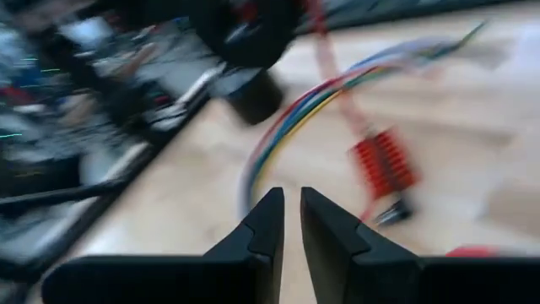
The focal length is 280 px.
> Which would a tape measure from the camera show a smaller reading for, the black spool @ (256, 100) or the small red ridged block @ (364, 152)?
The small red ridged block
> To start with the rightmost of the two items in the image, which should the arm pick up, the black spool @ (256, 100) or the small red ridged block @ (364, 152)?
The small red ridged block
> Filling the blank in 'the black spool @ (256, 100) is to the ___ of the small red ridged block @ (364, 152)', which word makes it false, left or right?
Right
